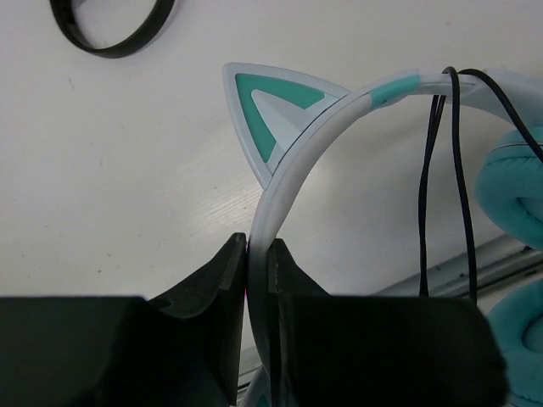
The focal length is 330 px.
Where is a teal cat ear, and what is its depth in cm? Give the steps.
Pixel: (274, 102)
Edge pixels: (224, 68), (300, 134)
Apparent span = √((300 - 224)² + (134 - 68)²) = 101 px
Physical span ≈ 4.2 cm
Depth = focal length · physical span / apparent span = 330 · 4.2 / 101 = 13.7 cm
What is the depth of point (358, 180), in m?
0.331
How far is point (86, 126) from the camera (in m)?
0.392
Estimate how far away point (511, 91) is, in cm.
14.0
